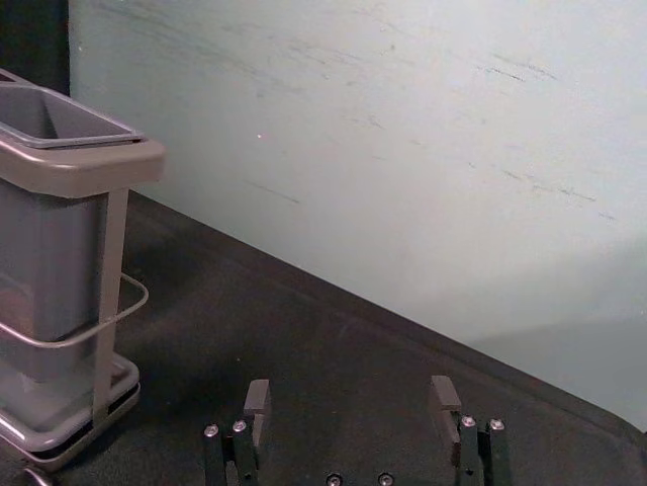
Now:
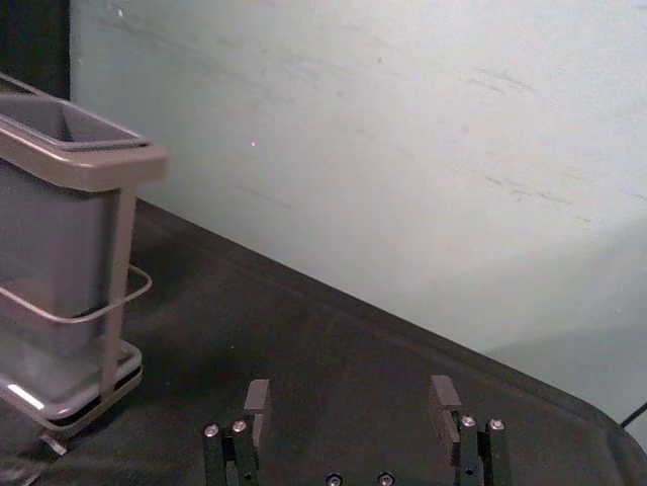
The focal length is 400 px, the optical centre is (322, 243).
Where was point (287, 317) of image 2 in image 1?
[297, 324]
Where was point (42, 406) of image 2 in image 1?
[25, 437]
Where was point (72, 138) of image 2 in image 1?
[55, 133]
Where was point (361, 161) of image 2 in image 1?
[372, 154]
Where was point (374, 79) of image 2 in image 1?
[387, 68]
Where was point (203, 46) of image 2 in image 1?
[207, 32]
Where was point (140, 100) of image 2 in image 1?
[141, 90]
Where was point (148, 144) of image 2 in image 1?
[141, 139]
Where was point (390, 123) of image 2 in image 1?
[403, 114]
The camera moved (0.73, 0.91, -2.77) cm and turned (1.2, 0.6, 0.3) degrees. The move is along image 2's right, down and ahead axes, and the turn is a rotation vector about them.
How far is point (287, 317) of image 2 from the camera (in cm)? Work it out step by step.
In image 1: (297, 324)
Lens distortion: small
Without the rotation = (297, 324) rotated by (-1.2, -0.6, -0.3) degrees = (293, 333)
Parallax in y = 333 - 317 = 16 px
Pixels from centre = 333 - 243 = 90 px
Depth = (focal length * move down - pixels from centre * move ahead) / parallax = (400 * 0.91 - 90 * (-2.77)) / 16 = (364 - (-249.3)) / 16 = 613.3 / 16 = 38.3 cm
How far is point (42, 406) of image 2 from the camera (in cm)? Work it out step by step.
In image 1: (25, 437)
Lens distortion: small
Without the rotation = (25, 437) rotated by (-1.2, -0.6, -0.3) degrees = (16, 451)
Parallax in y = 451 - 406 = 45 px
Pixels from centre = 451 - 243 = 208 px
Depth = (focal length * move down - pixels from centre * move ahead) / parallax = (400 * 0.91 - 208 * (-2.77)) / 45 = (364 - (-576.16)) / 45 = 940.16 / 45 = 20.9 cm
